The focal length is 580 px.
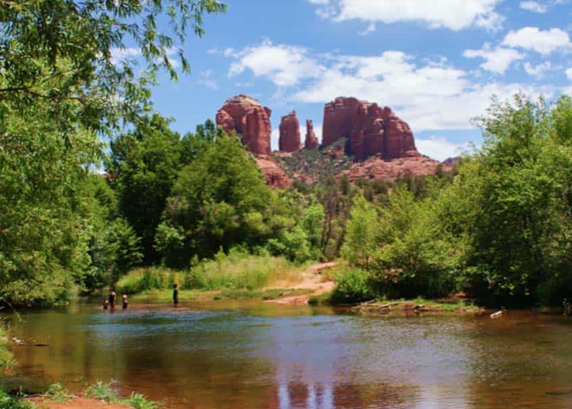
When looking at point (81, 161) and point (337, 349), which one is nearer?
point (81, 161)

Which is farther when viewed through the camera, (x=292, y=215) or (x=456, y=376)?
(x=292, y=215)

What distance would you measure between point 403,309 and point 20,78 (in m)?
23.8

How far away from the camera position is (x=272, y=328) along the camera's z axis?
22367 mm

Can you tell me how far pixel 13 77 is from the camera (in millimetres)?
7903

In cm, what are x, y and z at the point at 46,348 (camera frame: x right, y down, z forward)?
(-742, 445, 1784)

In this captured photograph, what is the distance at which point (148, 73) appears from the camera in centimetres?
814

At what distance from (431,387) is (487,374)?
175 centimetres

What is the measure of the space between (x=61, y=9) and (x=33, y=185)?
2481mm

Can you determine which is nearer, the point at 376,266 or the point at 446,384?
the point at 446,384

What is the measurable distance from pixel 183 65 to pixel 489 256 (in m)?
24.3

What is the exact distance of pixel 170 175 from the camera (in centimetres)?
5686

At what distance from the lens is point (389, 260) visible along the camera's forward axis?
3000cm

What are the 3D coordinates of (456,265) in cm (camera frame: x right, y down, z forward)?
(869, 310, 2941)

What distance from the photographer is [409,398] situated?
10814 millimetres

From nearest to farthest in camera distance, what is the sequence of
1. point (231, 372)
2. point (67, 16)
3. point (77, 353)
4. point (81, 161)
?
point (67, 16) < point (81, 161) < point (231, 372) < point (77, 353)

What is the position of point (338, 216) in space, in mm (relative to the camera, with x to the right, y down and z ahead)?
(6592, 1554, 71987)

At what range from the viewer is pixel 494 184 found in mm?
28353

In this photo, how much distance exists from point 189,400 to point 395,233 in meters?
21.7

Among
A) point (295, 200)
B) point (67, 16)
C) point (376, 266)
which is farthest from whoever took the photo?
point (295, 200)

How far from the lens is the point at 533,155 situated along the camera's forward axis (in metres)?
28.1

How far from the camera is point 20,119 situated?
834 centimetres

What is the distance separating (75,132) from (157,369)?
8038 millimetres
